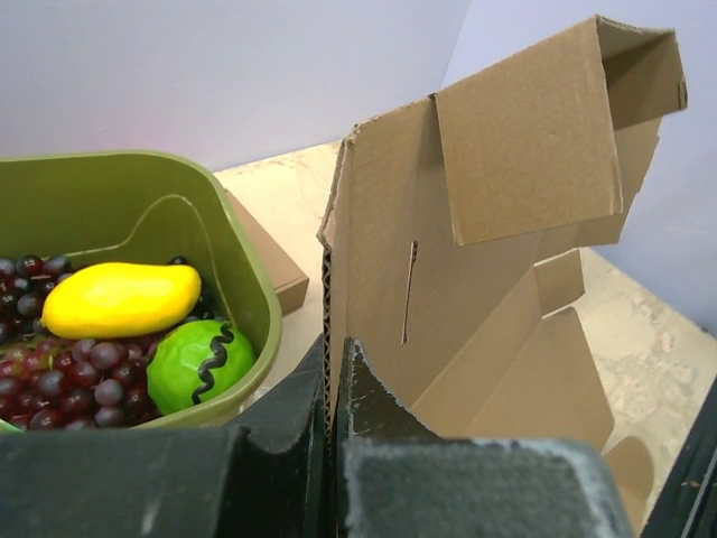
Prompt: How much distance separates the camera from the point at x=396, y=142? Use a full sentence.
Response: Relative to the camera, the point at x=396, y=142 sits at a depth of 149 mm.

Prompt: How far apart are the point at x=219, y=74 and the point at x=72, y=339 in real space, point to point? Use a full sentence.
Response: Measured in 3D, the distance from the point at x=219, y=74 to the point at x=72, y=339 is 393 mm.

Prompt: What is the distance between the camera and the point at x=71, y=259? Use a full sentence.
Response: The distance from the camera to the point at x=71, y=259 is 431 mm.

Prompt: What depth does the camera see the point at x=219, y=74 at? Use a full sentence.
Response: Seen from the camera, the point at x=219, y=74 lies at a depth of 577 mm.

